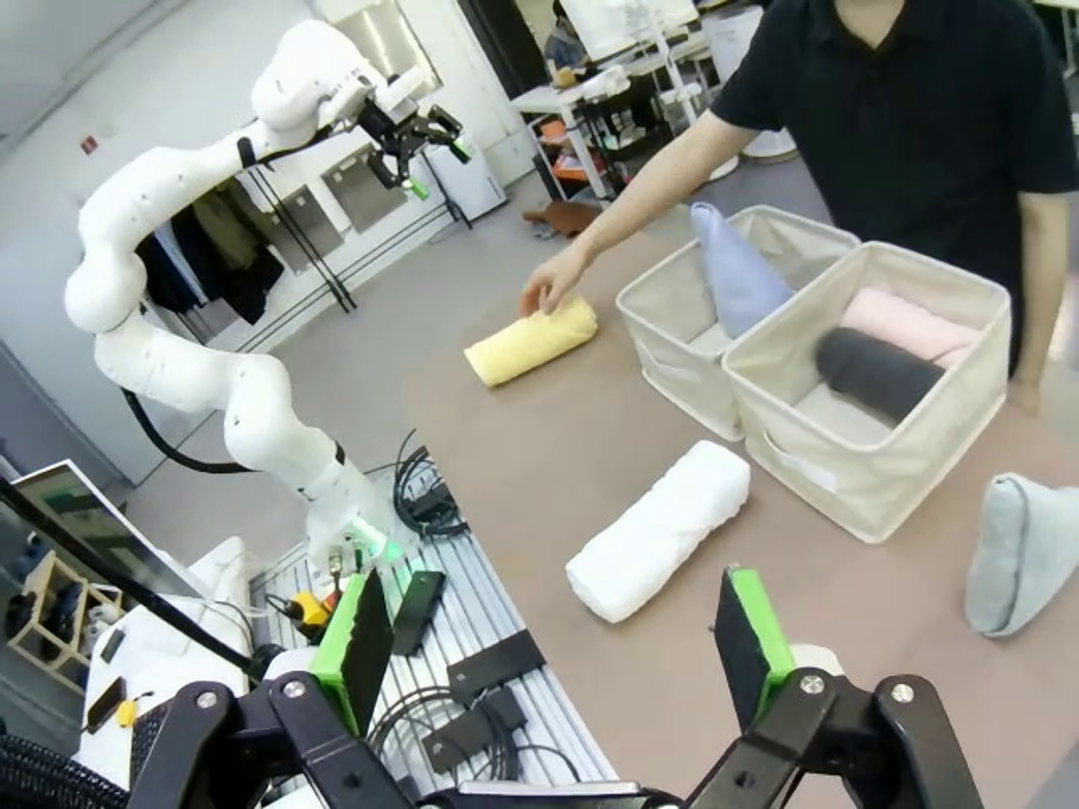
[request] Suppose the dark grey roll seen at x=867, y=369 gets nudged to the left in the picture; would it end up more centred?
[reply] yes
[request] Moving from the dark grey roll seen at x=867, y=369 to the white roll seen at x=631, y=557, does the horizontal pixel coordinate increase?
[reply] no
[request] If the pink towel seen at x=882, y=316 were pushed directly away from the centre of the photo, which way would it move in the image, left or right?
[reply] right
